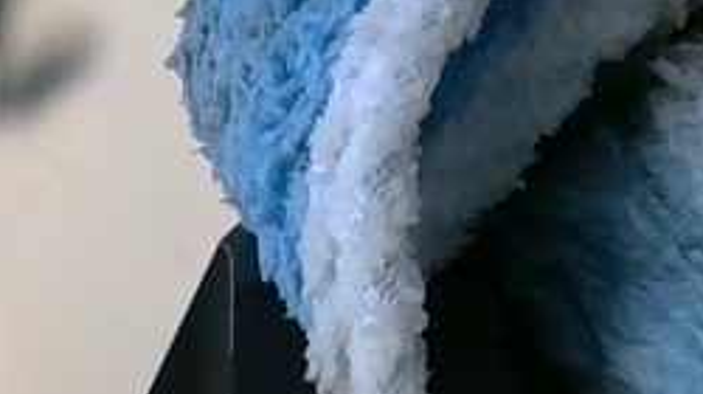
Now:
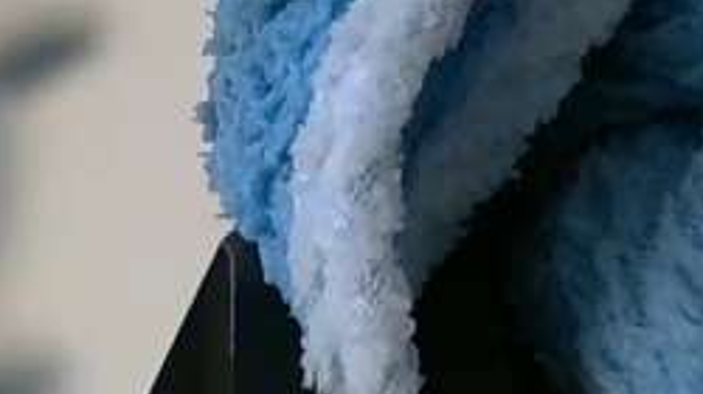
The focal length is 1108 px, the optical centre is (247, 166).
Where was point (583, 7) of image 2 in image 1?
moved
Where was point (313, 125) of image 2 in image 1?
moved
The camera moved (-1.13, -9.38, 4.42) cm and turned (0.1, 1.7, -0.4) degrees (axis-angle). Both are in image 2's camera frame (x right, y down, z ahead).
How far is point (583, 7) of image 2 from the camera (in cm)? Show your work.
Match in image 1: it moved, so can't triangulate
Estimated depth ≈ 9.3 cm
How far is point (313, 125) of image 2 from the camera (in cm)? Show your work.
Match in image 1: it moved, so can't triangulate
Estimated depth ≈ 9.6 cm
